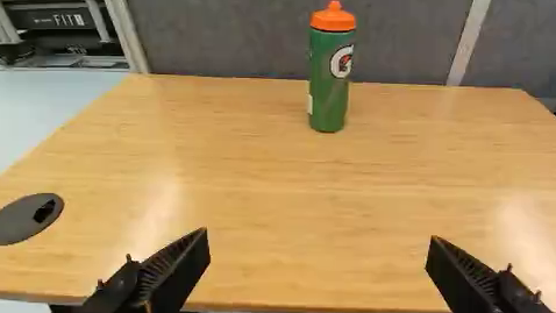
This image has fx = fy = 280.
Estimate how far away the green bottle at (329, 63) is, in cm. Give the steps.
True size ≈ 21.6 cm
Opposite edges: (325, 132), (334, 1)
Size in pixels = √((334 - 325)² + (132 - 1)²) = 131 px
Depth = focal length · true size / size in pixels = 280 · 21.6 / 131 = 46.2 cm
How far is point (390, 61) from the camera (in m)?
0.735
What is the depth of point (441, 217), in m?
0.386
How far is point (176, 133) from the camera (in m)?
0.524
